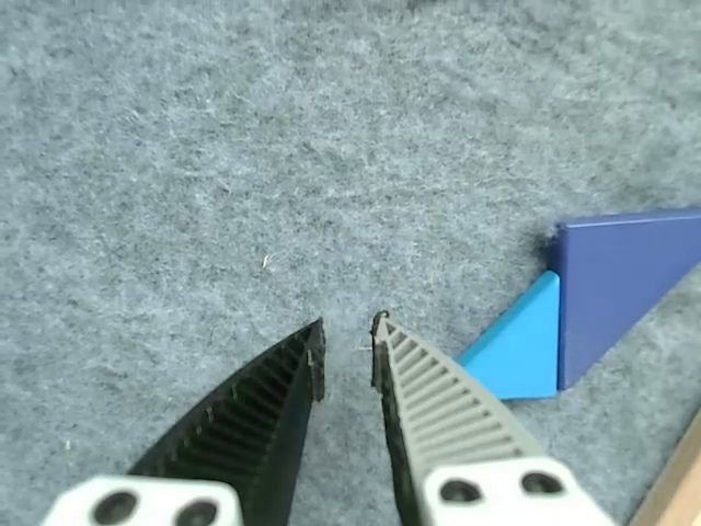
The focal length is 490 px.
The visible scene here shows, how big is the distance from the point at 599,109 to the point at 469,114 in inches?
1.32

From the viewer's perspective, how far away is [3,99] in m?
0.131

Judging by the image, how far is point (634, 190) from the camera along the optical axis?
0.433ft

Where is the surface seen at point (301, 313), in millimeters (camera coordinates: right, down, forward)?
(-14, 14, 140)

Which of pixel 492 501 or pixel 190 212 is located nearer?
pixel 492 501

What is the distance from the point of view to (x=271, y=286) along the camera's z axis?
13.8 centimetres

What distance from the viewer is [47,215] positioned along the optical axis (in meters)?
0.136

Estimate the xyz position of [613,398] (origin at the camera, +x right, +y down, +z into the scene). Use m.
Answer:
(0.076, 0.039, 0.143)

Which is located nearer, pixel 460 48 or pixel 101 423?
pixel 460 48

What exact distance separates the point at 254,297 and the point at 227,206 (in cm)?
2.6

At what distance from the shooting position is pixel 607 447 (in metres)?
0.146

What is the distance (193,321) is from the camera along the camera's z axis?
14.1 centimetres

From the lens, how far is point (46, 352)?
14.4cm

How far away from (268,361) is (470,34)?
0.311ft

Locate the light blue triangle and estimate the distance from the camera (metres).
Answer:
(515,353), 0.132 metres

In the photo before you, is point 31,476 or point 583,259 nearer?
point 583,259

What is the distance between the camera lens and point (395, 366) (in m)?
0.102

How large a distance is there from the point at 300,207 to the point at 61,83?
7.0 cm
